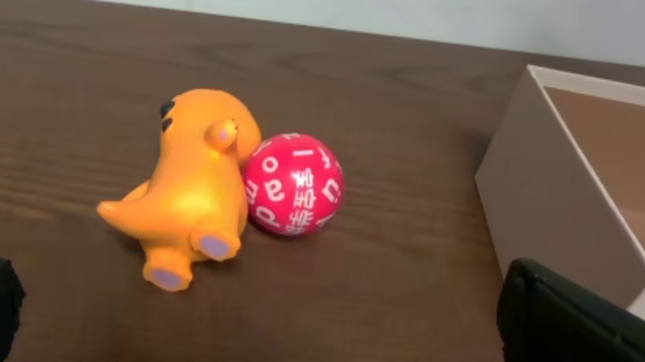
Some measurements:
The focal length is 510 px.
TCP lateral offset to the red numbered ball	right by 2.5 cm
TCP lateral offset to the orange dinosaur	left by 3.4 cm
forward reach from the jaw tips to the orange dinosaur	13.4 cm
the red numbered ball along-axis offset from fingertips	17.4 cm
